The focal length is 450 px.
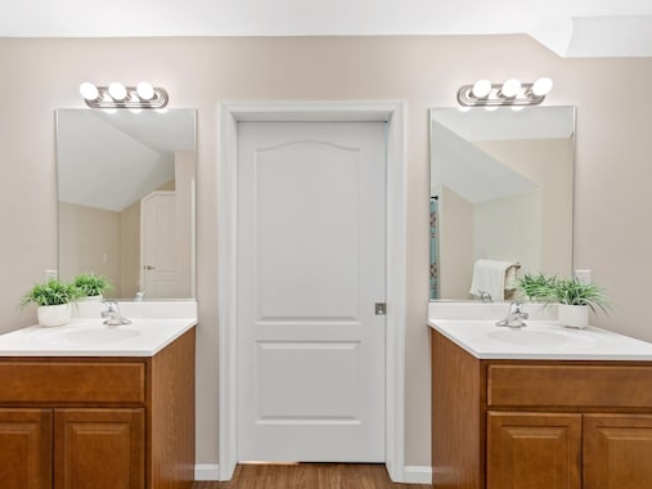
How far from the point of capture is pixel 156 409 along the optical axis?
1.69 m

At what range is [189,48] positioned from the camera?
2.35 m

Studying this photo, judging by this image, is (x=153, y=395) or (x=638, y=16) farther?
(x=638, y=16)

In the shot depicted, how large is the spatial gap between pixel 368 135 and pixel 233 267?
1059 millimetres

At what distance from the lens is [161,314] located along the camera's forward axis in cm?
233

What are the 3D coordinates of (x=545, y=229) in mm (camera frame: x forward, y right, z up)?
(2380, 1139, 75)

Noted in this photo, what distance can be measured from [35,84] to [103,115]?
1.31 ft

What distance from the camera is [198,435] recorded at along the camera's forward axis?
7.67 ft

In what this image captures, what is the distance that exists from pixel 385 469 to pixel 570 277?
1434 mm

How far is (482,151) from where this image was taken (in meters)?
2.38

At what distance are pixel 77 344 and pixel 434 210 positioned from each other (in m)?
1.82

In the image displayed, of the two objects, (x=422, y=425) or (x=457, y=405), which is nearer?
(x=457, y=405)

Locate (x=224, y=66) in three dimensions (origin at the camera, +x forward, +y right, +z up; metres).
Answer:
(2.36, -0.54, 0.94)

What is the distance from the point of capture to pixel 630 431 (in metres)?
1.66

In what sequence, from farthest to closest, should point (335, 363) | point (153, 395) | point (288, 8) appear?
point (335, 363), point (288, 8), point (153, 395)

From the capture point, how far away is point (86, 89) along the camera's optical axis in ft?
7.29

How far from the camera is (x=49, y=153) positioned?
2325 mm

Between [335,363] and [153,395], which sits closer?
[153,395]

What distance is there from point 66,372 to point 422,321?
167 centimetres

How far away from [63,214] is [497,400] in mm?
2250

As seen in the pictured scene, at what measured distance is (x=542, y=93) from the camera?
91.0 inches

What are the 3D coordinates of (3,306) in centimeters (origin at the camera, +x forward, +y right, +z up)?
(231, -172, -33)

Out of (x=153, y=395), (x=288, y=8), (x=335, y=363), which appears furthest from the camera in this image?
(x=335, y=363)
